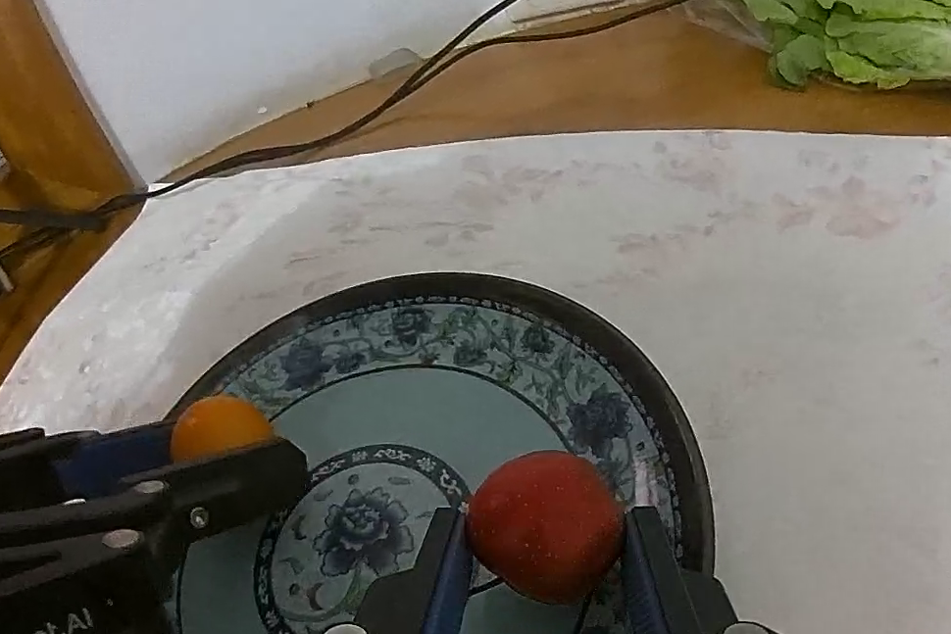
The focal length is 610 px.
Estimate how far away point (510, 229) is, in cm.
22.9
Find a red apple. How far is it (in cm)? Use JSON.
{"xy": [545, 523], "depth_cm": 10.9}
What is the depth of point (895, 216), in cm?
19.2
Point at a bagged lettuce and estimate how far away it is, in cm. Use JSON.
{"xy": [839, 1], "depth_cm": 25.7}
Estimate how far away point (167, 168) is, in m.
0.403
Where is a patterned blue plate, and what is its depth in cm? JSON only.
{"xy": [409, 386], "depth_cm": 18.1}
